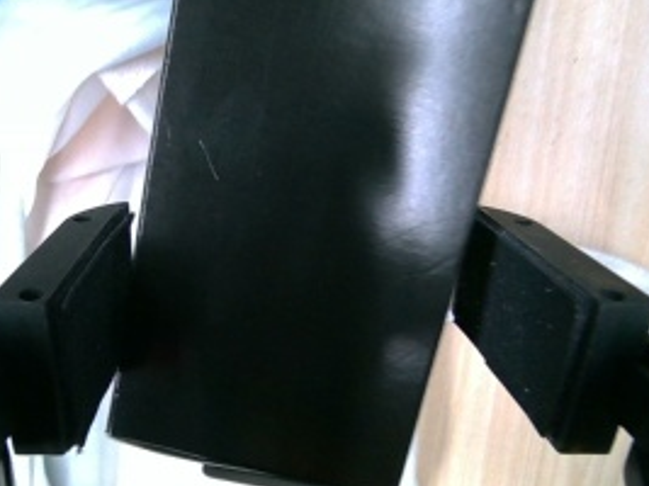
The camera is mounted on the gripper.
Determine whether pixel x=421, y=426 or pixel x=227, y=171 is closer to the camera. Reply in plain English.
Pixel x=227, y=171, by the look of it.
Length of the straight line joining pixel x=421, y=426 and pixel x=227, y=171, in cm? A rough figure will do. Reply in plain English.
Looks like 20 centimeters.
Pixel x=514, y=450 and pixel x=210, y=171: which of them is farther from the lens? Reply in plain English.
Farther: pixel x=514, y=450
Looking at this photo, what's the depth of pixel x=105, y=168, in cm? A rough figure will do. Reply in plain English.
Close to 24 centimeters.
which is nearer, pixel x=550, y=212 or pixel x=268, y=302
Reply in plain English.
Pixel x=268, y=302 is closer to the camera.
Length of the straight line joining pixel x=514, y=450 and pixel x=550, y=212, in cm? A rough figure will do. Reply in plain English.
About 11 centimeters.
Please give distance of pixel x=268, y=302 from pixel x=105, y=168. [cm] A rough figure will do. Reply in plain English.
Looks like 18 centimeters.
